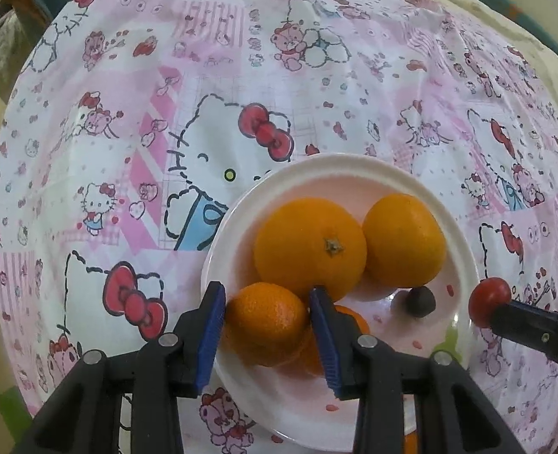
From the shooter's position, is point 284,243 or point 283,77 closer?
point 284,243

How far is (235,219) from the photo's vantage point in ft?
0.50

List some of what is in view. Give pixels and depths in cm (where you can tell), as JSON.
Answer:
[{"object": "white plate", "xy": [350, 165], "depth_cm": 18.2}, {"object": "dark grape", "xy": [418, 301], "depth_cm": 15.8}, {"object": "small mandarin", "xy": [360, 320]}]

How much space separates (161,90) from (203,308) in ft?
0.62

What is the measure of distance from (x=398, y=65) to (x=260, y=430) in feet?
1.28

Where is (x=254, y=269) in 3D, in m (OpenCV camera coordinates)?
(-0.014, 0.025, 0.154)

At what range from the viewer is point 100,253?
0.423 ft

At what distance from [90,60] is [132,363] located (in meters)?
0.29

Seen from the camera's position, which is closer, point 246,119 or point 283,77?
point 246,119

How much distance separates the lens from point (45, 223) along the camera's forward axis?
0.14m

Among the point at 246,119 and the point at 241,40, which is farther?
the point at 241,40

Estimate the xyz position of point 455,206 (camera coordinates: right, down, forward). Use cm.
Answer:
(16.2, -1.8, 19.9)

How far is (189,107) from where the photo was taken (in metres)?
0.19

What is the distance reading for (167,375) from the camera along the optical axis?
0.205ft

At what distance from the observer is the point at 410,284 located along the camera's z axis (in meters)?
0.15

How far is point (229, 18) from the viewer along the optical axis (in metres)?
0.24

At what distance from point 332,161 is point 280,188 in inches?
1.74

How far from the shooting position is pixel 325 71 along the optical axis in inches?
8.58
